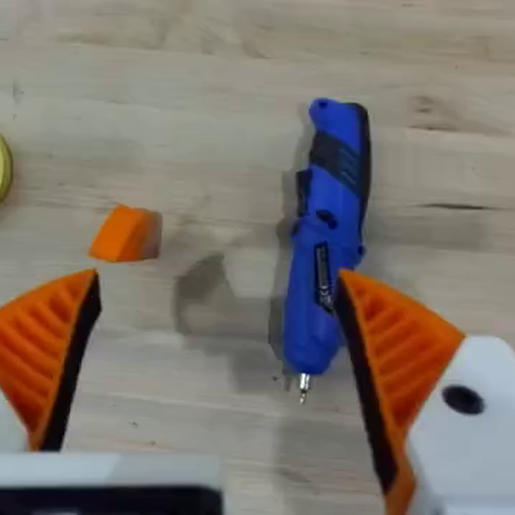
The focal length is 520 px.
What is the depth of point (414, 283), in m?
0.41
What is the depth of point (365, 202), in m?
0.38
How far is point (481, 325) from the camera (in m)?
0.40
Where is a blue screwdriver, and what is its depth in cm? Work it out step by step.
Position in the image: (334, 180)
Endpoints: (315, 375), (340, 103)
Size in pixels = √((340 - 315)² + (375 - 103)²) = 273 px
True size ≈ 19.6 cm
Distance = focal length · true size / size in pixels = 520 · 19.6 / 273 = 37.3 cm
